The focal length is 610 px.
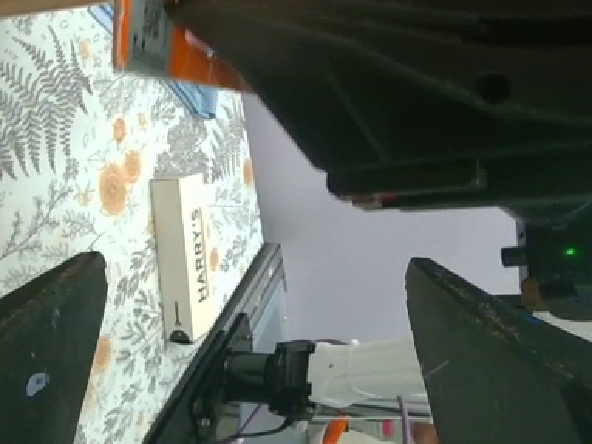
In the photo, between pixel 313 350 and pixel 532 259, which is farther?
pixel 313 350

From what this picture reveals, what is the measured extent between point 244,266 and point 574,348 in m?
0.777

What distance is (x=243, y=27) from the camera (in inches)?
5.74

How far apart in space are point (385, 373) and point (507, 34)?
513 millimetres

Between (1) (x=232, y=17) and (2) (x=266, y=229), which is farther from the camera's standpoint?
(2) (x=266, y=229)

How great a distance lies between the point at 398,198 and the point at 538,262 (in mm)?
120

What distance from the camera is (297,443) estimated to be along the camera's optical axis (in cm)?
112.4

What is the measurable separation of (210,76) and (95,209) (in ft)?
1.172

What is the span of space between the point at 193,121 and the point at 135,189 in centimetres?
16.1

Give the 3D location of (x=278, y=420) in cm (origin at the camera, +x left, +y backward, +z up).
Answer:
(2.7, -92.5, -29.7)

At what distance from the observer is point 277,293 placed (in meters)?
1.003

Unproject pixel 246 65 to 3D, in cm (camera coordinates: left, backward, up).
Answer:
(1.3, -16.2, 4.2)

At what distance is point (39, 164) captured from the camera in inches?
16.93

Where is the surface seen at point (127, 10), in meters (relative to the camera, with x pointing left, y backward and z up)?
(0.037, -0.128, 0.046)

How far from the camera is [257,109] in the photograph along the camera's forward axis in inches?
34.91

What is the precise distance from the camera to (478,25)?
0.159m

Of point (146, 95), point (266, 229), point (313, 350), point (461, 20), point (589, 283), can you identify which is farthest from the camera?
point (266, 229)

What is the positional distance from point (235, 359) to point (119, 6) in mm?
668

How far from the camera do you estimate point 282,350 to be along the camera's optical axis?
0.734m

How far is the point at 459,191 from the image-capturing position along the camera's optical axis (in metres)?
0.193

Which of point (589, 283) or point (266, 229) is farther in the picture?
point (266, 229)

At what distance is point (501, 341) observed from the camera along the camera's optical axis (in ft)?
0.308

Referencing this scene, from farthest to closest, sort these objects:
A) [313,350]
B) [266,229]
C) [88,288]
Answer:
[266,229], [313,350], [88,288]
